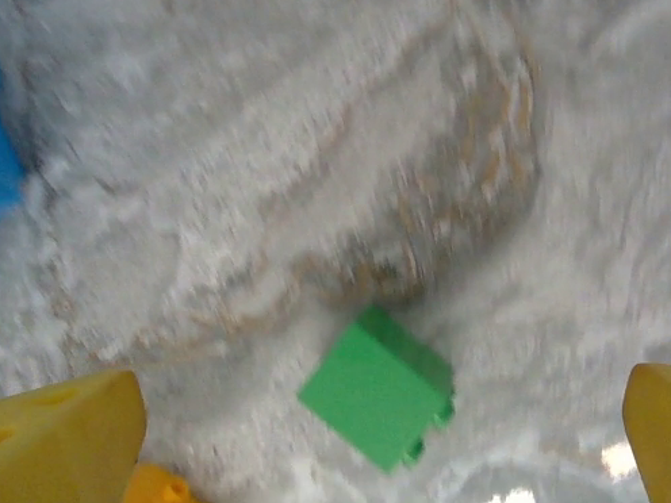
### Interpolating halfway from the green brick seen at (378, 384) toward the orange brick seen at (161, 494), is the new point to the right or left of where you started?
left

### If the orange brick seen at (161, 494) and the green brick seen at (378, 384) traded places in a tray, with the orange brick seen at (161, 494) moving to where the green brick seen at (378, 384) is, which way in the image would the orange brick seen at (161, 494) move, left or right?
right

